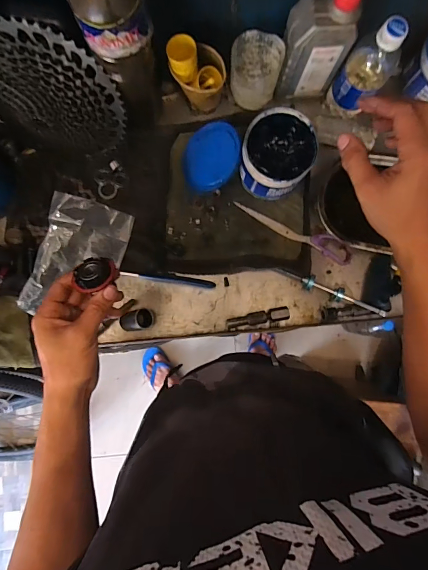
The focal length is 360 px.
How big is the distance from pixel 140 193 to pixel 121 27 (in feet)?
0.791

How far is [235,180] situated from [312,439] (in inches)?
15.23

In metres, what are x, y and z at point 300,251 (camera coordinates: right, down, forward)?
(0.135, -0.053, 0.555)

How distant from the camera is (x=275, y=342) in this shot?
1.375m

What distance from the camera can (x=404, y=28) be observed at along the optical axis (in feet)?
1.387

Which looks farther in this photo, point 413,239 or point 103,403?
point 103,403

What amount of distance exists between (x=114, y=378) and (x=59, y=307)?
3.636 feet

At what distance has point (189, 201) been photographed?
1.841 feet

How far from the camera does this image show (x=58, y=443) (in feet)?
1.179

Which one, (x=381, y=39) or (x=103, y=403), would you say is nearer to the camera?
(x=381, y=39)

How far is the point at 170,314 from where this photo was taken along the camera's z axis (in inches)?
21.75

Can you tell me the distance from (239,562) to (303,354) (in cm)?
127.1

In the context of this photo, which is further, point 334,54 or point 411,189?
point 334,54

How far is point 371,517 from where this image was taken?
202 mm

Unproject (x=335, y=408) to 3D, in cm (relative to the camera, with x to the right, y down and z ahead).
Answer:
(16.1, 16.3, 47.0)

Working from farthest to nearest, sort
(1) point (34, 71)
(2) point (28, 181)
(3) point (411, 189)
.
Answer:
(2) point (28, 181) > (1) point (34, 71) > (3) point (411, 189)

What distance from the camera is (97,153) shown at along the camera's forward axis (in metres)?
0.560

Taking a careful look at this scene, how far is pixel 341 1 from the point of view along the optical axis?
1.354 ft

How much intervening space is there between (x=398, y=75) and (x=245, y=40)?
0.868 ft

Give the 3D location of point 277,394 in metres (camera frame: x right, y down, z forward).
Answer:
(0.078, 0.136, 0.439)

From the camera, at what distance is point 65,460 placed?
361 millimetres

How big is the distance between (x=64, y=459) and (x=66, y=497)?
0.036 meters

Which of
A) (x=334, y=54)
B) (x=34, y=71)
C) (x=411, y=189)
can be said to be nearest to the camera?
(x=411, y=189)
